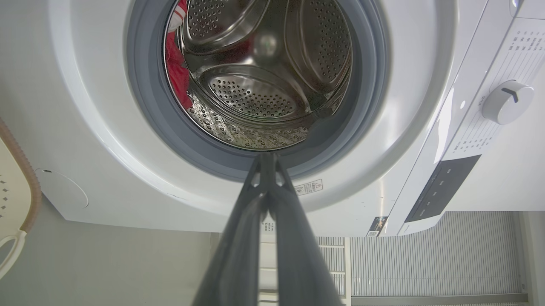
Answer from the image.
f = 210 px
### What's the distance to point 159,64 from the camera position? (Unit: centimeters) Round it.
33 cm.

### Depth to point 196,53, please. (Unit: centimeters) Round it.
64 cm.

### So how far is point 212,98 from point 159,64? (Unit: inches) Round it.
15 in.

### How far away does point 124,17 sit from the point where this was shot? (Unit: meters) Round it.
0.25 m.

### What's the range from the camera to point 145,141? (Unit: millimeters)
346 mm.

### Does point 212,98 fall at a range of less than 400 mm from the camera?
No.

